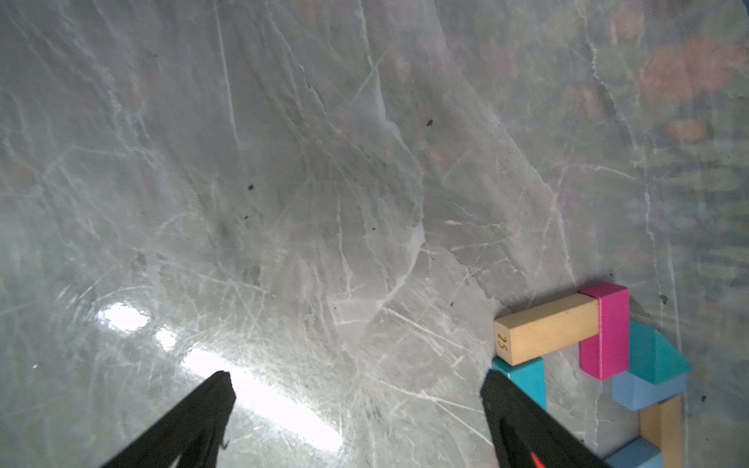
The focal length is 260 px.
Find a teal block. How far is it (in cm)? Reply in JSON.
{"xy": [659, 363], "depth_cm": 18.2}
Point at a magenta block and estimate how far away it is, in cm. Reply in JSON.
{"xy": [604, 350], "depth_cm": 18.8}
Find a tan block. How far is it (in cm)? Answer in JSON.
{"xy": [534, 332], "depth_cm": 17.1}
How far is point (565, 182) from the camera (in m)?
0.182
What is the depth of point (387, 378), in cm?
16.1
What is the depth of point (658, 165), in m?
0.204
